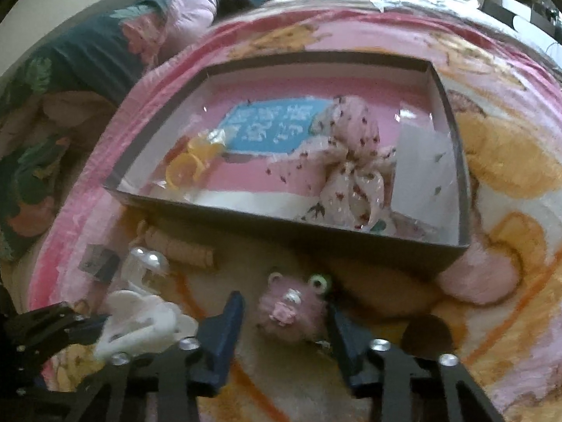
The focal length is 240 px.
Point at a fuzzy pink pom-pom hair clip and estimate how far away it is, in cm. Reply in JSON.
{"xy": [293, 306], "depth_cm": 10.8}
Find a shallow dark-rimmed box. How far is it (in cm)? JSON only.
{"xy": [382, 71], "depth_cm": 20.1}
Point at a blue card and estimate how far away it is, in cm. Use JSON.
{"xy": [274, 126], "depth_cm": 20.5}
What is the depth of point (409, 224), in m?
0.125
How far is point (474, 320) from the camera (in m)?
0.103
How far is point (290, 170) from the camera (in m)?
0.145
